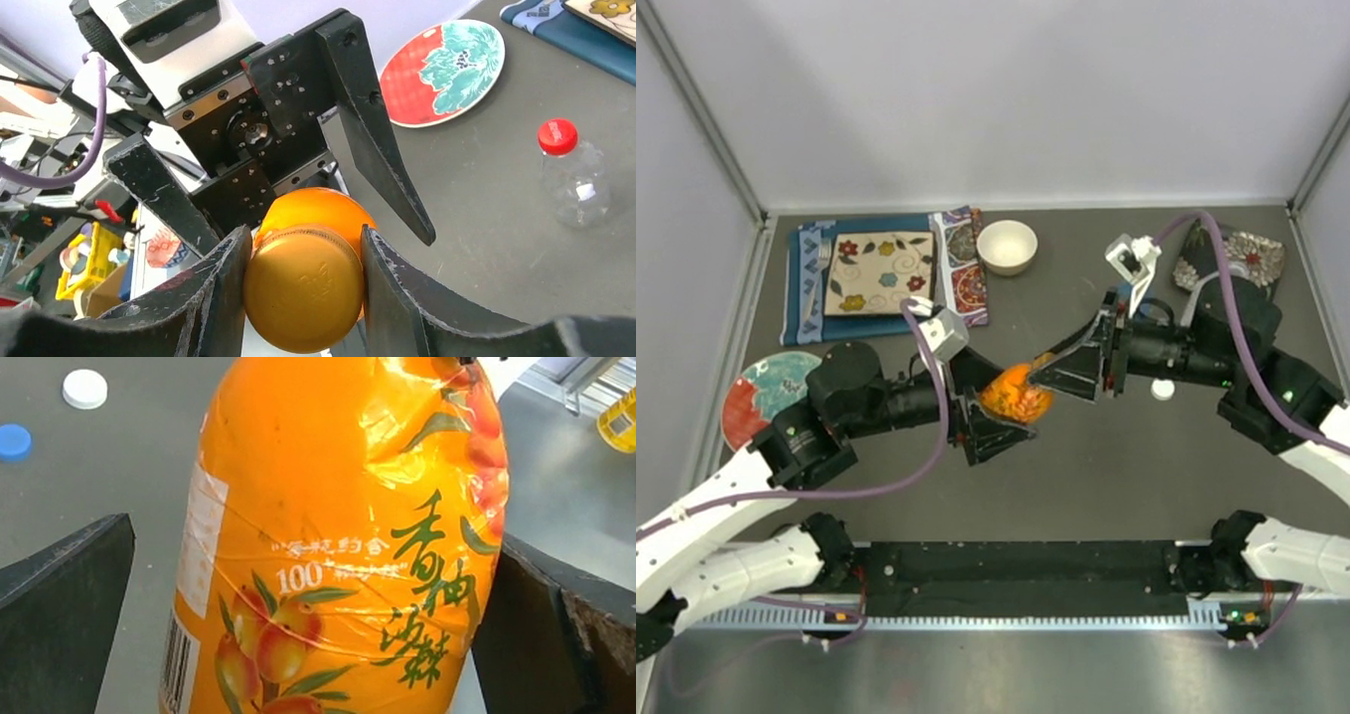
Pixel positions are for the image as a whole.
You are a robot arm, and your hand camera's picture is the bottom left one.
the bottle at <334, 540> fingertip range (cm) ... 6.3
